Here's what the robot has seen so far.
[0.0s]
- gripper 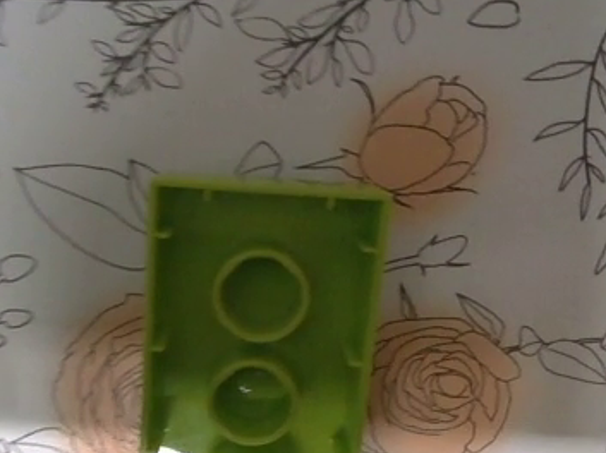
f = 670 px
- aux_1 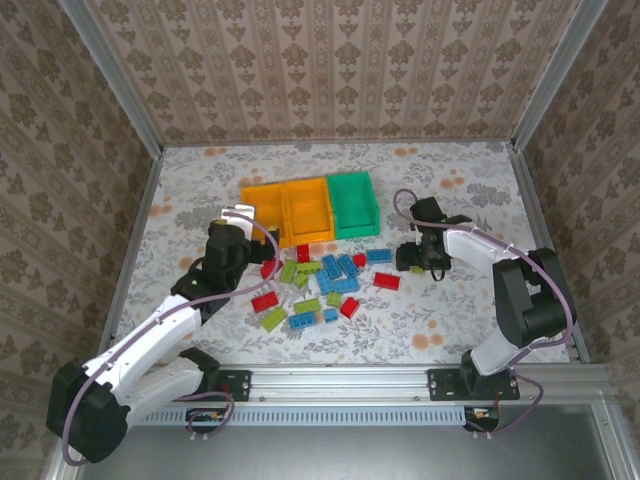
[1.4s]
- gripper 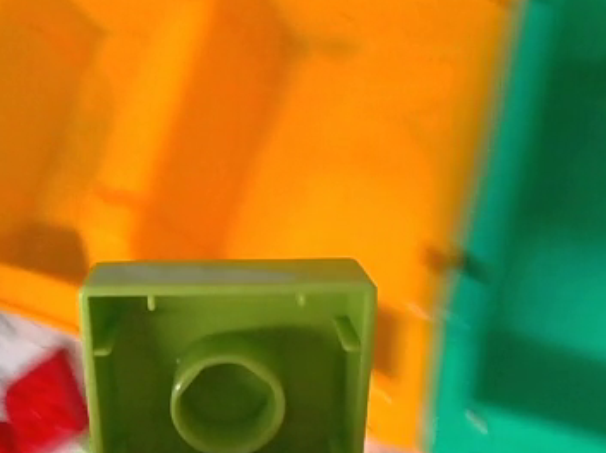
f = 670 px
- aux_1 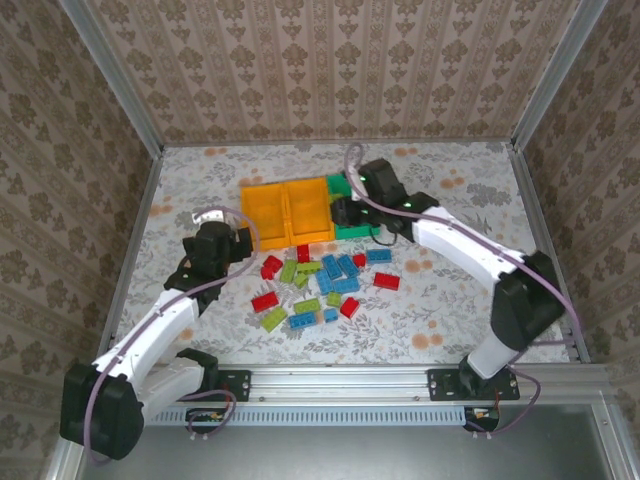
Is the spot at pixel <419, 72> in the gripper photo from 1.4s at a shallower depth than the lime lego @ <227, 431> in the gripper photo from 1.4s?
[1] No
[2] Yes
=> [1]
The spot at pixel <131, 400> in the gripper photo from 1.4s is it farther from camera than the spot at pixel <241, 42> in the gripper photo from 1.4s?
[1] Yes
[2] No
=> [2]
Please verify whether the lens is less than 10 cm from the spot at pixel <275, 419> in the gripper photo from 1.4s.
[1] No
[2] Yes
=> [2]
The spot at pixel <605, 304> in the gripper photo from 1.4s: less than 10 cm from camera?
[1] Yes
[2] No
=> [2]
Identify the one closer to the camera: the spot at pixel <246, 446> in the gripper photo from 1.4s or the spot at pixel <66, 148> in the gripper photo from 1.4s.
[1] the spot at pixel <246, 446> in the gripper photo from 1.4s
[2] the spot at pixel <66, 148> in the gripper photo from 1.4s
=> [1]
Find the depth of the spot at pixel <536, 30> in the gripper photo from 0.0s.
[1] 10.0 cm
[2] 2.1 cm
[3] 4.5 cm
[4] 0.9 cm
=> [1]
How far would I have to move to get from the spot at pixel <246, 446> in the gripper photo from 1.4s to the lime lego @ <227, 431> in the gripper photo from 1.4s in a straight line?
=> 0.4 cm
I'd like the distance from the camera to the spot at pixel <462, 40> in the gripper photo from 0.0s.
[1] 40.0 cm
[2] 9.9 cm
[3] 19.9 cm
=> [2]
